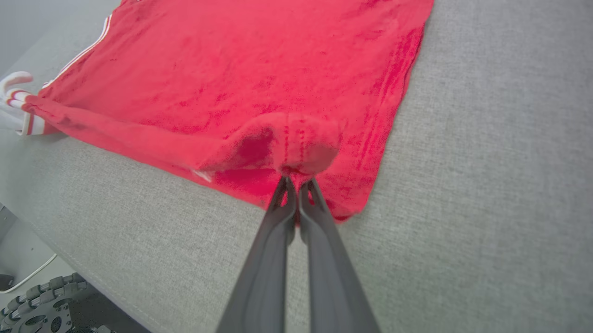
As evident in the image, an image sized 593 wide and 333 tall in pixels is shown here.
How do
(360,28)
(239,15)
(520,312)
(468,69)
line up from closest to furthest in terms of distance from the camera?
(520,312), (468,69), (360,28), (239,15)

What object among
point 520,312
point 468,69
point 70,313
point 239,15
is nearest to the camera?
point 520,312

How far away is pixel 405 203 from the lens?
0.459ft

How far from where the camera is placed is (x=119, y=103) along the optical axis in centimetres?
23.7

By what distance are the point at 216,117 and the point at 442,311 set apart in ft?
0.674

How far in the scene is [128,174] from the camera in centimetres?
20.3

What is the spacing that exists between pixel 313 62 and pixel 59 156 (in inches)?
11.49

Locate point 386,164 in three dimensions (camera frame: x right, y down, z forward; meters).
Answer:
(0.062, 0.001, 0.152)

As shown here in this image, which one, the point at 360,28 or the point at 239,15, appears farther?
the point at 239,15

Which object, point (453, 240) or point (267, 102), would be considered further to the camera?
point (267, 102)

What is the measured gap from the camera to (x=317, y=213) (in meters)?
0.078

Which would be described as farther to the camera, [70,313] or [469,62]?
[70,313]

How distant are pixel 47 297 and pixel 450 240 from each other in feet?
2.037

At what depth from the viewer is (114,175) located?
20.7cm

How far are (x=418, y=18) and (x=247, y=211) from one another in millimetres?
222

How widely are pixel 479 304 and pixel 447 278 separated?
0.019 m

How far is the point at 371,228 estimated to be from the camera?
139mm

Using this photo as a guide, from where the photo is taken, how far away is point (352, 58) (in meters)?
0.194

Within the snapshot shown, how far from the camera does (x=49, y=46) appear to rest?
15.45 inches

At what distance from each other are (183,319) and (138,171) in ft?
0.423

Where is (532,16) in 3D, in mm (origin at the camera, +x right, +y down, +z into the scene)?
(209, -128, 184)

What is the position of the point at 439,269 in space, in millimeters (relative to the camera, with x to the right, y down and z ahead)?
(81, 60, 123)

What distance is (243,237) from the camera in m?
0.156
